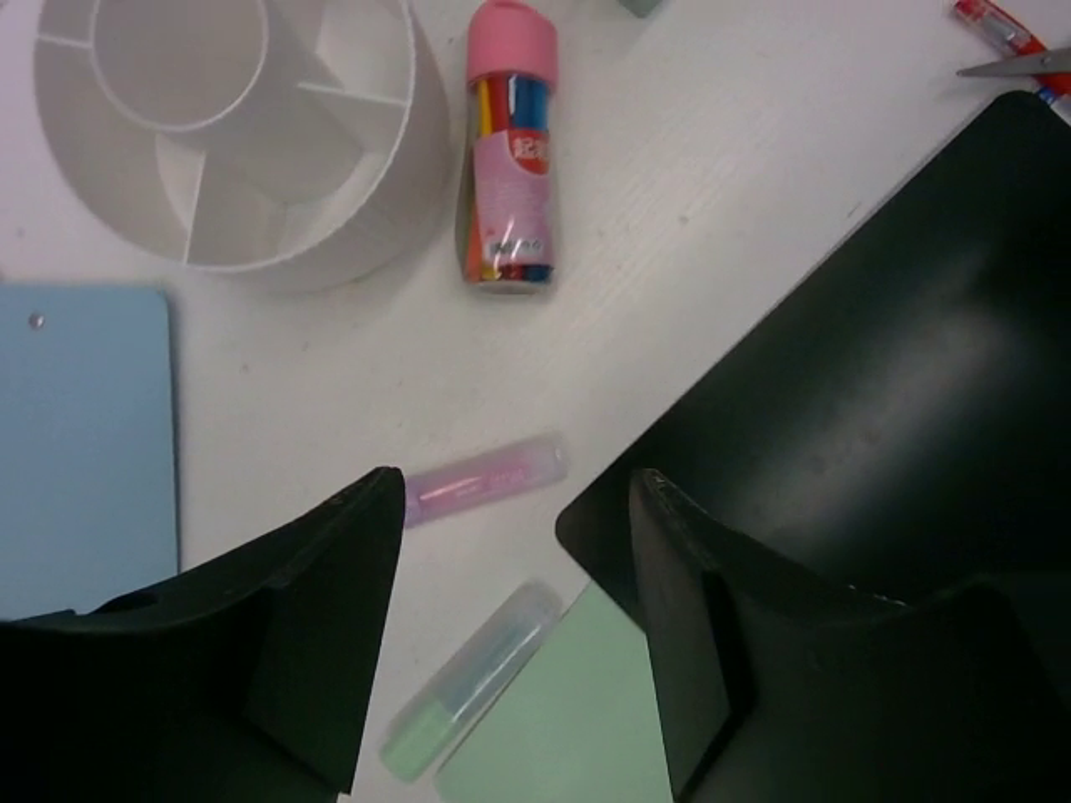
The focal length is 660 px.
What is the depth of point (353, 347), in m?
0.33
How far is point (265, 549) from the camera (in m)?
0.10
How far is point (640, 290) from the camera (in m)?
0.32
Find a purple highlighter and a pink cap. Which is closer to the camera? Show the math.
Purple highlighter: at (522, 467), depth ~ 32.9 cm
Pink cap: at (511, 37), depth ~ 28.3 cm
Compare the depths: 28.3 < 32.9
Closer: pink cap
